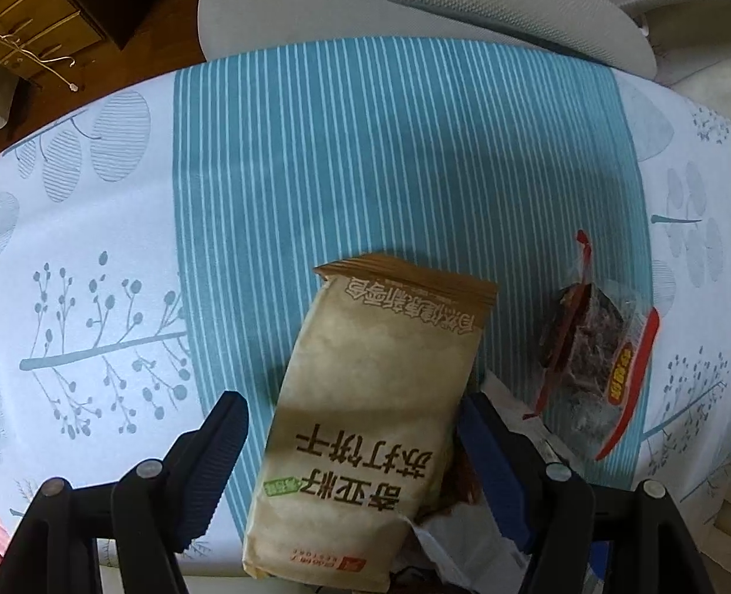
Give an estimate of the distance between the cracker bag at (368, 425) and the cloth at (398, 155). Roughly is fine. around 97 mm
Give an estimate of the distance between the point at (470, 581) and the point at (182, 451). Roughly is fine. around 98 mm
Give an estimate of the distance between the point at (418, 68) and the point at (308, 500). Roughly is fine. around 167 mm
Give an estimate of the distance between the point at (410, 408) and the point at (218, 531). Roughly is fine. around 114 mm
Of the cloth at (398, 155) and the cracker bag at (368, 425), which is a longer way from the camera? the cloth
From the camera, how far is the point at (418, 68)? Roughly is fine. around 129 mm
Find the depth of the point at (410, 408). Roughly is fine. around 107 mm
